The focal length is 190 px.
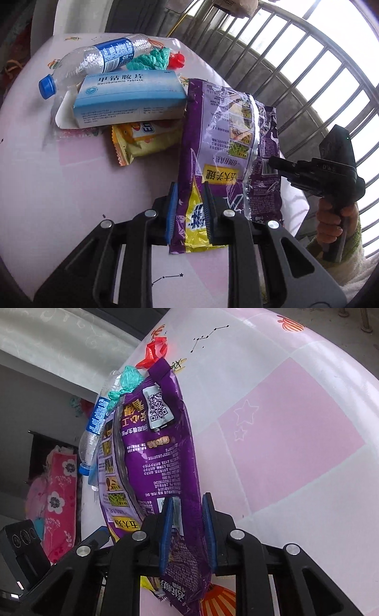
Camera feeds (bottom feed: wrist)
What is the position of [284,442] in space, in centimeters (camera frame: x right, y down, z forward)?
(7.0, -1.4, 12.3)

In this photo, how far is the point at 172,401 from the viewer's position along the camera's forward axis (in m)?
0.121

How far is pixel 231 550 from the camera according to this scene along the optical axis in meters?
0.073

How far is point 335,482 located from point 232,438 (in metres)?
0.095

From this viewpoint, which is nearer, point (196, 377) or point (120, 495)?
point (120, 495)

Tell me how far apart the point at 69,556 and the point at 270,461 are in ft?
0.450

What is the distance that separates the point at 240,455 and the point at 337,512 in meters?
0.090

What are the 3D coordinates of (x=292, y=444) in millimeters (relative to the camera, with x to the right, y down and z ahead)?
(74, -12, 117)

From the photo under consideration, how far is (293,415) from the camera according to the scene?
120mm

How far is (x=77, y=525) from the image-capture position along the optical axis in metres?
1.749

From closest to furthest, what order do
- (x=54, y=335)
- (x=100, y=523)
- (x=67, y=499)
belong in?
(x=100, y=523) < (x=54, y=335) < (x=67, y=499)

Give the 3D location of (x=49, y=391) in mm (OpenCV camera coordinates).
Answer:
(-1393, -689, 1337)

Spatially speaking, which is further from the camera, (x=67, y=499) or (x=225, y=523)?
(x=67, y=499)

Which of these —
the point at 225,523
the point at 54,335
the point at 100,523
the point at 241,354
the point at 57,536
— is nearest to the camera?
the point at 225,523

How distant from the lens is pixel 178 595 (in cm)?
12.0

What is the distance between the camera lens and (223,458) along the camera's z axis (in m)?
0.161

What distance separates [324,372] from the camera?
0.104 metres

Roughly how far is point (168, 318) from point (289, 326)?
1.391 ft

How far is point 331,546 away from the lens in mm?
79

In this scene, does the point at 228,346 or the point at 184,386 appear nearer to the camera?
the point at 228,346

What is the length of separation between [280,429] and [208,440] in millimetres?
73

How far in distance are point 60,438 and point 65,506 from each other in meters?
0.868

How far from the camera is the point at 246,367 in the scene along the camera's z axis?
0.165 meters
